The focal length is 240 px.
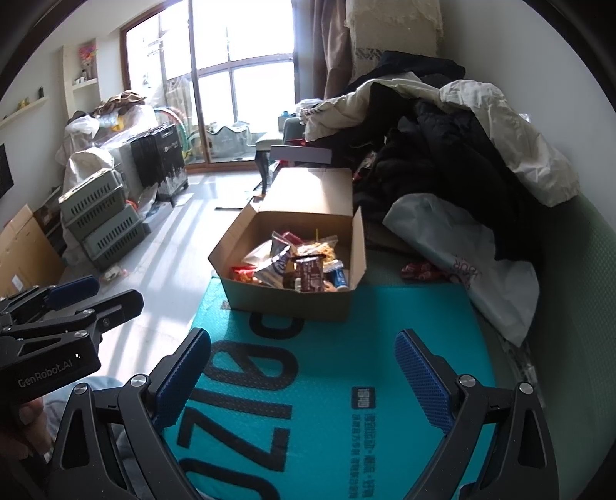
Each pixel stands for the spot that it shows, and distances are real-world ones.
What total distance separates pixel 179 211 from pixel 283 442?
69.59 inches

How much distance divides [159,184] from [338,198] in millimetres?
1657

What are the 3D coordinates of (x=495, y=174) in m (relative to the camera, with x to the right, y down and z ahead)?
(0.346, -0.161, 0.302)

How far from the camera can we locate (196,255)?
48.35 inches

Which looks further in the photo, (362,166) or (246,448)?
(362,166)

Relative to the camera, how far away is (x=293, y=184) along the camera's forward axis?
0.646 meters

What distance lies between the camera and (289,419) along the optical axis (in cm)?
29.6

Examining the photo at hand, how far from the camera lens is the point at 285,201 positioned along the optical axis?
591 mm

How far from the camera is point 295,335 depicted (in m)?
0.409

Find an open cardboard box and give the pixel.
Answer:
(356, 246)

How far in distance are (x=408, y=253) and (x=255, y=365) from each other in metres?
0.441

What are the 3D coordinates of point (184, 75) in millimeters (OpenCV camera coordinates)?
(-1607, -2519, 2142)

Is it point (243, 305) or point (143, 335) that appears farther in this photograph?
point (143, 335)

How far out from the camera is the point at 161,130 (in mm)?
1387

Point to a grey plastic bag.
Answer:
(462, 254)

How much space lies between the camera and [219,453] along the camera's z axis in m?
0.247

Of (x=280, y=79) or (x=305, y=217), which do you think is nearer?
(x=305, y=217)

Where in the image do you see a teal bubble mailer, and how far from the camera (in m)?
(347, 385), 0.337 m

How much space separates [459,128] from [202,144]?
231.1 centimetres

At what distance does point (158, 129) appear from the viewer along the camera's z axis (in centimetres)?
140.6
